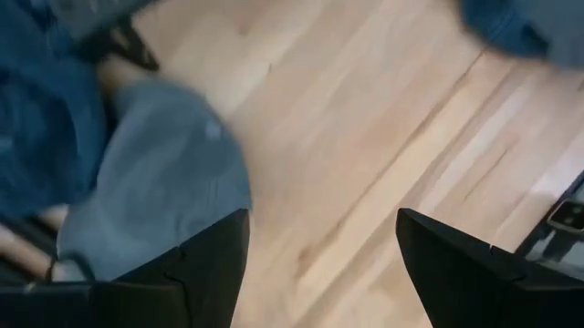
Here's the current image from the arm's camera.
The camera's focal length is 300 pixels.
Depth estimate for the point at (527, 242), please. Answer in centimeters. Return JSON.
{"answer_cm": 42.4}
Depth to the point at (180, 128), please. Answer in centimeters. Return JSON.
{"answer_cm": 32.3}
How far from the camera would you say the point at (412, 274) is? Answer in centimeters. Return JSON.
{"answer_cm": 9.5}
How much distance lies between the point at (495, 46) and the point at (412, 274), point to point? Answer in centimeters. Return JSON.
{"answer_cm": 40.7}
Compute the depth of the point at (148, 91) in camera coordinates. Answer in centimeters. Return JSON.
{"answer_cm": 31.8}
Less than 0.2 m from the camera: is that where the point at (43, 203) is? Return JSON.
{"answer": false}
